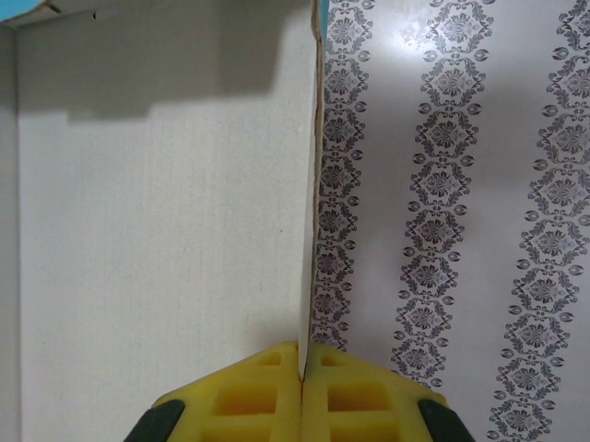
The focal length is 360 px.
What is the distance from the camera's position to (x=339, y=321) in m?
0.513

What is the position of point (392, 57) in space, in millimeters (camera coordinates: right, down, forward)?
(118, -203, 437)

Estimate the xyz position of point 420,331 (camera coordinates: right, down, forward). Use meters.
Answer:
(0.169, 0.143, 0.486)

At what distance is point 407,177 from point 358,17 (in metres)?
0.203

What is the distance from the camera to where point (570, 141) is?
0.406 meters

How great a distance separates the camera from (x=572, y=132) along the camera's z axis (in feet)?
1.326

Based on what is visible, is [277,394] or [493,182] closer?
[277,394]

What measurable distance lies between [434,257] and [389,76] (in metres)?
0.233

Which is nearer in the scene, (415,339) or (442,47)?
(442,47)

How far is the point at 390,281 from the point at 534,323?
0.594 feet

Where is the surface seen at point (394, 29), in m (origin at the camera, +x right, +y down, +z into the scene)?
(0.118, -0.234, 0.431)

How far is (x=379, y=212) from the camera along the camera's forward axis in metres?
0.473

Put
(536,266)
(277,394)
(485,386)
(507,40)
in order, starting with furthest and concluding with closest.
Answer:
1. (485,386)
2. (536,266)
3. (507,40)
4. (277,394)

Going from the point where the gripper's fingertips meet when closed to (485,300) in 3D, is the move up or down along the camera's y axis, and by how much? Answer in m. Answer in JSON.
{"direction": "down", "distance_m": 0.061}

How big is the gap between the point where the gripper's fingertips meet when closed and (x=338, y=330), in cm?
44.2

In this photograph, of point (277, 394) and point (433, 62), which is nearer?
point (277, 394)

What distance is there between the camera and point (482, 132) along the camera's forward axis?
1.400 feet

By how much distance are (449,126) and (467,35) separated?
0.103 meters

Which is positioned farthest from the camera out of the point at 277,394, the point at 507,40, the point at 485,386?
the point at 485,386

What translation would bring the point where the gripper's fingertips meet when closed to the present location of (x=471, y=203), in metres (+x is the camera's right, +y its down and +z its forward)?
(0.216, -0.062, 0.350)

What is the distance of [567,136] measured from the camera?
1.333 feet

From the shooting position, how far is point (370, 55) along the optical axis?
442 millimetres

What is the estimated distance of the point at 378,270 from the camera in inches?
19.14

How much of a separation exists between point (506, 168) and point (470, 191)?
0.047 m

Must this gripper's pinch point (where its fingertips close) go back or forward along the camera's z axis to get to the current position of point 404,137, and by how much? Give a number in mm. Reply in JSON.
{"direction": "forward", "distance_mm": 356}

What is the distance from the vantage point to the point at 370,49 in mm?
441

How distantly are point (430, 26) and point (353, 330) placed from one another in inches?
15.70
